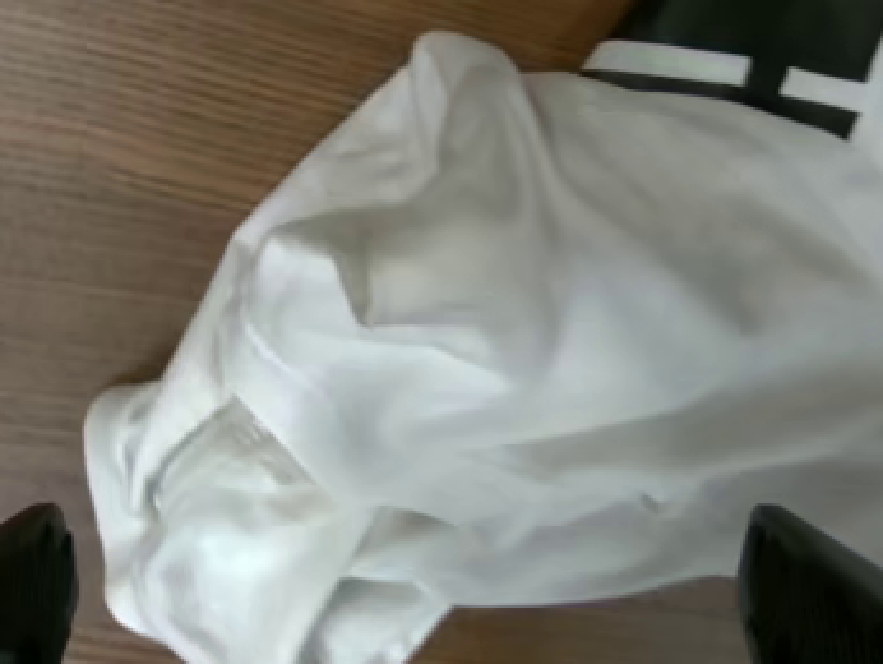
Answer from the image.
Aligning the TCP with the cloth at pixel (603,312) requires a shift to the right.
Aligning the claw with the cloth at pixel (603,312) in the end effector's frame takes 0.043 meters to the right and 0.022 meters down.
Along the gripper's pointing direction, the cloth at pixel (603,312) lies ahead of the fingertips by 0.091 meters.
